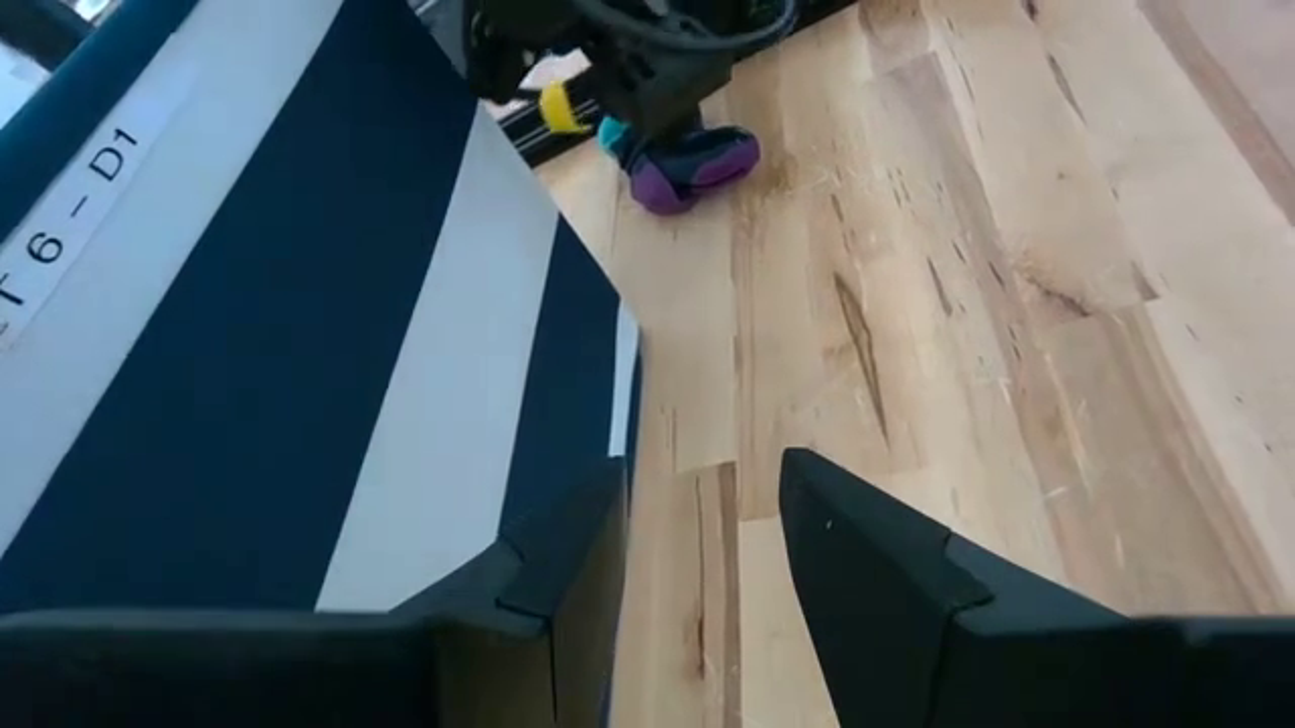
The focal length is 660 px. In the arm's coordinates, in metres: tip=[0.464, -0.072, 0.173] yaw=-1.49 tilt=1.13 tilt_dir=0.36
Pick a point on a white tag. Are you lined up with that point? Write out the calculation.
White tag: pixel (43, 249)
Going straight down, the gripper lands at: (934, 702)
Offset right in the image ≈ -0.100 m
Offset up in the image ≈ 0.042 m
Image right, in the arm's axes = (cos(yaw), sin(yaw)) = (cos(-1.49), sin(-1.49)) = (0.081, -0.997)
Image up, in the arm's axes = (-sin(yaw), cos(yaw)) = (0.997, 0.081)
Move = offset right * image right + offset up * image up = -0.100 * (0.081, -0.997) + 0.042 * (0.997, 0.081) = (0.034, 0.103) m
Goal = tip + move = (0.464, -0.072) + (0.034, 0.103) = (0.498, 0.031) m
Distance to move = sqrt(0.034^2 + 0.103^2) = 0.108 m
Lined up (within 0.02 m)? 0.108 >= 0.02, so no
